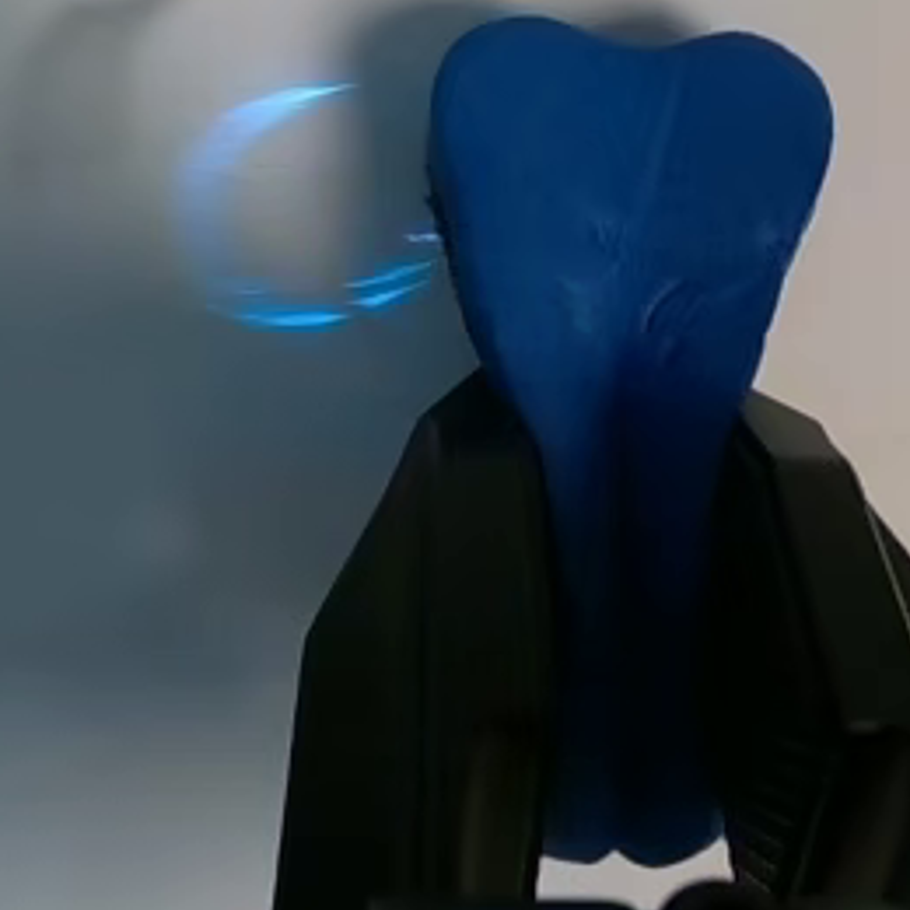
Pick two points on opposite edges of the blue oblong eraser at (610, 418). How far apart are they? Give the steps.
Real span ≈ 7.2 cm
Opposite edges: (579, 859), (637, 42)
Span in the image = √((637 − 579)² + (859 − 42)²) = 819 px
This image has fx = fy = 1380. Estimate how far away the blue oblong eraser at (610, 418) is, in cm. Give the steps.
Distance = focal length × real span ÷ span in the image = 1380 × 7.2 ÷ 819 = 12.1 cm
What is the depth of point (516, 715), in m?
0.09
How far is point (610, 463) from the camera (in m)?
0.12
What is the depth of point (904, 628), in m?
0.10
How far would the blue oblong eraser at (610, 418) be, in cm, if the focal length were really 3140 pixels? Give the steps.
Distance = focal length × real span ÷ span in the image = 3140 × 7.2 ÷ 819 = 27.6 cm
